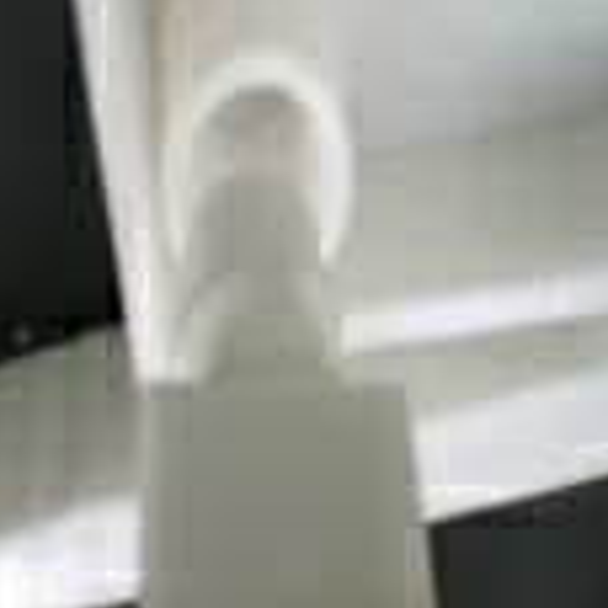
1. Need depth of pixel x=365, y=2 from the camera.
6.4 in
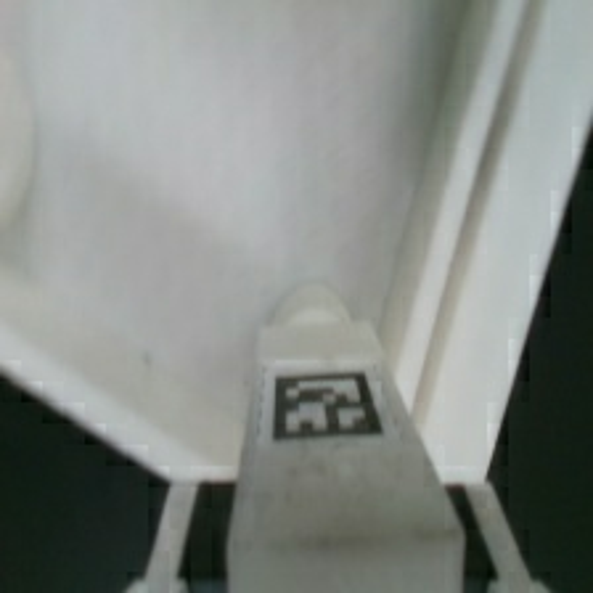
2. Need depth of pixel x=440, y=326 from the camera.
4.7 in
